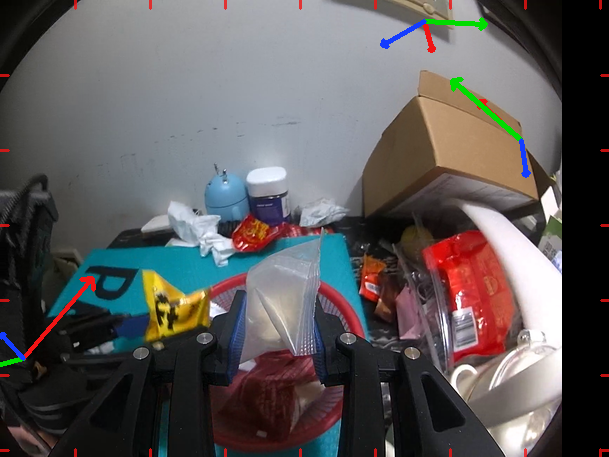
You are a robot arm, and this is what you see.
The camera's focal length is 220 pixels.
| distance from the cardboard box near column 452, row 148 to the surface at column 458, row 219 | 103 mm. |
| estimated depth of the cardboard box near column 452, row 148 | 142 mm. |
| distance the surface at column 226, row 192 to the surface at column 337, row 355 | 325 mm. |
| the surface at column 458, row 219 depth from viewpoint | 199 mm. |
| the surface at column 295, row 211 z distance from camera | 402 mm. |
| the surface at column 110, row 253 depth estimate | 398 mm. |
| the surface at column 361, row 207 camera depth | 412 mm. |
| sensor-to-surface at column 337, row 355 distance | 72 mm. |
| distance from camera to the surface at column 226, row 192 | 352 mm. |
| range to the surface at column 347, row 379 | 62 mm. |
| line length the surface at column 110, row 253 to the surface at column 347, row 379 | 535 mm. |
